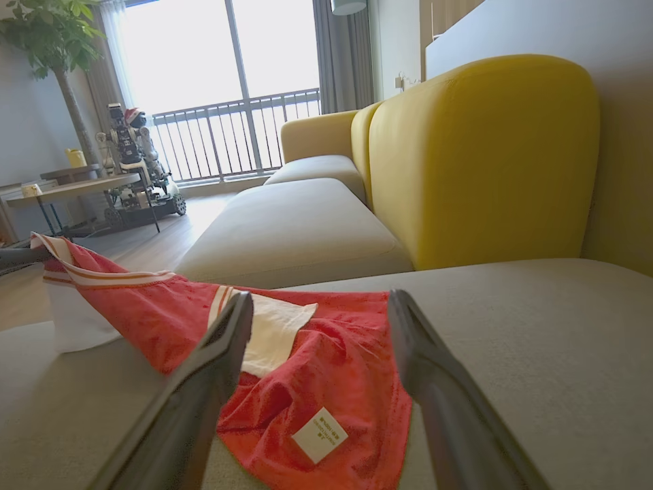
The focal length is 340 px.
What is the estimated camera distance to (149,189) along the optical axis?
3000 millimetres

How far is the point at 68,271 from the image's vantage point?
36.0 centimetres

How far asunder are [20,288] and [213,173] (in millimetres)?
2669

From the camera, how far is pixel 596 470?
0.211 metres

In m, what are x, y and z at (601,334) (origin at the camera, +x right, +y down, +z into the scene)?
(0.279, 0.091, 0.337)

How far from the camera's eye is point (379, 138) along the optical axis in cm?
129.1

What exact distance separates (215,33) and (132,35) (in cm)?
92.2

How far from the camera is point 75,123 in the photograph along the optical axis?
3136mm

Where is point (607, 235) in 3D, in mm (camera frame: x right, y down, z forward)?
(516, -17, 626)

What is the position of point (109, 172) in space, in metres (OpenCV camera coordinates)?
(-1.885, -0.628, 2.882)

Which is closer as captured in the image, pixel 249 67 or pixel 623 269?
pixel 623 269

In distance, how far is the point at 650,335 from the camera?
1.074 ft

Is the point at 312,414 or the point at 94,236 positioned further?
the point at 94,236

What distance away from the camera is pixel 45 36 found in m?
2.755

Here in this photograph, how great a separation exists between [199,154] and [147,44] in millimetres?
1252

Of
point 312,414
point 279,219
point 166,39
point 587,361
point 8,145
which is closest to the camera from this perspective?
point 312,414

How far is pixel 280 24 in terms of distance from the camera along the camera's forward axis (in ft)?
12.124

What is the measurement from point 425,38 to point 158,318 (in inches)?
75.65

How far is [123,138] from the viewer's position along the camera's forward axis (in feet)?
9.161

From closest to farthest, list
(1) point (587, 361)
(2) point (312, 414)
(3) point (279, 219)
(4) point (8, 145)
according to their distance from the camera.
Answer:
(2) point (312, 414), (1) point (587, 361), (3) point (279, 219), (4) point (8, 145)

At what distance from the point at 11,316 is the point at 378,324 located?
192.2cm

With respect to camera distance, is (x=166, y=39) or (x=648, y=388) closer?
(x=648, y=388)

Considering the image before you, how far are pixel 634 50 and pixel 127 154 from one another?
10.429 feet
